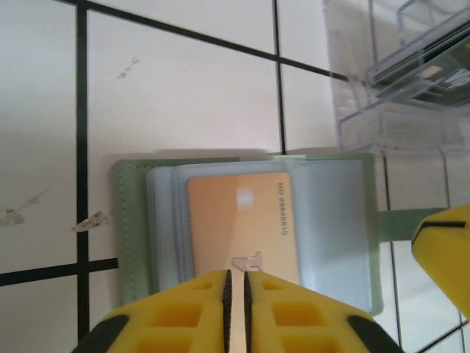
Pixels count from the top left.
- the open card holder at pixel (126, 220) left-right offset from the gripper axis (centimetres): 4.3 left
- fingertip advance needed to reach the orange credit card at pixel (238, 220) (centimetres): 3.7
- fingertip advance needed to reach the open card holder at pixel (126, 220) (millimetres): 24
